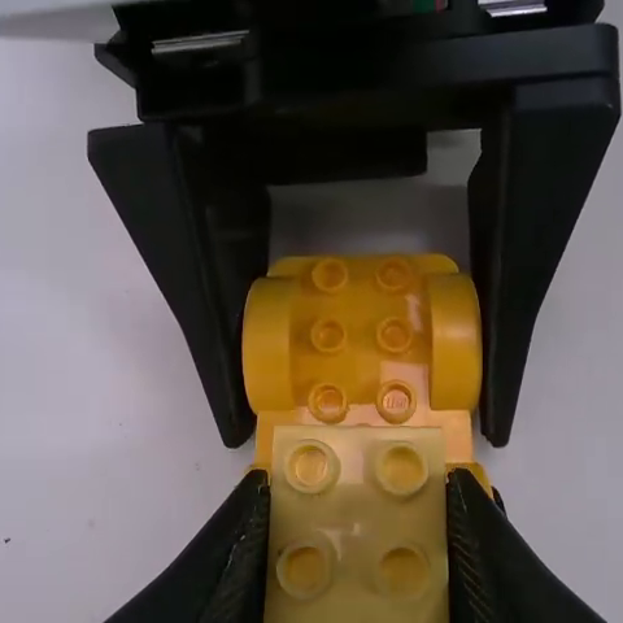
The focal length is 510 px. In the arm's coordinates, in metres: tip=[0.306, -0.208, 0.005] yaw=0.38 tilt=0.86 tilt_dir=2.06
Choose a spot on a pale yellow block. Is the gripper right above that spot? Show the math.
Pale yellow block: pixel (360, 513)
Where the gripper would land: (351, 500)
Gap right in the image ~ 0.002 m
Gap up in the image ~ -0.003 m
Image right, in the arm's axes = (cos(yaw), sin(yaw)) = (cos(0.38), sin(0.38)) = (0.929, 0.371)
Image up, in the arm's axes = (-sin(yaw), cos(yaw)) = (-0.371, 0.929)
Move = gap right * image right + gap up * image up = 0.002 * (0.929, 0.371) + (-0.003) * (-0.371, 0.929) = (0.003, -0.002) m
Goal = tip + move = (0.306, -0.208) + (0.003, -0.002) = (0.309, -0.210) m
Length of the move = sqrt(0.003**2 + (-0.002)**2) = 0.004 m
Lined up (within 0.02 m)? 0.004 < 0.02, so yes
